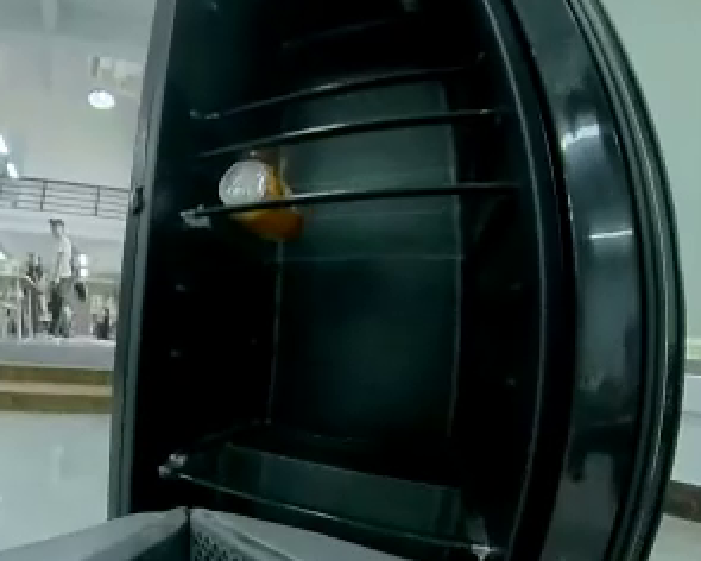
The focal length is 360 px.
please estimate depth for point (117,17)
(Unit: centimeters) About 214.5 centimeters.
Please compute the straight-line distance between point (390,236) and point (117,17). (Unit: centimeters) About 308.0 centimeters.
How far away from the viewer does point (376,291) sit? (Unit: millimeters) About 567 millimeters.
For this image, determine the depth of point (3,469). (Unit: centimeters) About 55.4 centimeters.
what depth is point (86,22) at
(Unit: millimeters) About 1983 millimeters.
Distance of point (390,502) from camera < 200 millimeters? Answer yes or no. No.
